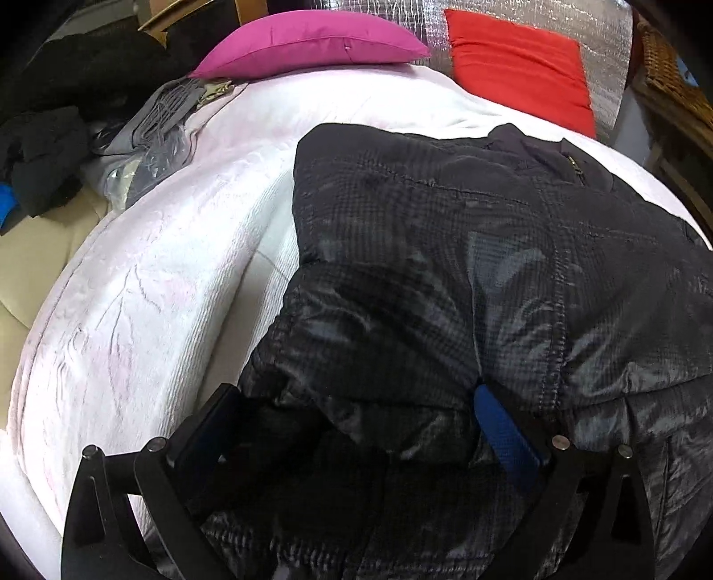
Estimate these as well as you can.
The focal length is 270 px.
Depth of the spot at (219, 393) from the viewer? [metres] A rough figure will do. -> 0.09 metres
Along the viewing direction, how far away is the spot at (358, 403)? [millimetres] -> 94 millimetres
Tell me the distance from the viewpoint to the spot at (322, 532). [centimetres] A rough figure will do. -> 7 centimetres
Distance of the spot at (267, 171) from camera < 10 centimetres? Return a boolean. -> false
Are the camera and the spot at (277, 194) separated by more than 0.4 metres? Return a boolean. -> false
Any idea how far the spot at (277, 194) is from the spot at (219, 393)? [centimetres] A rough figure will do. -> 17 centimetres
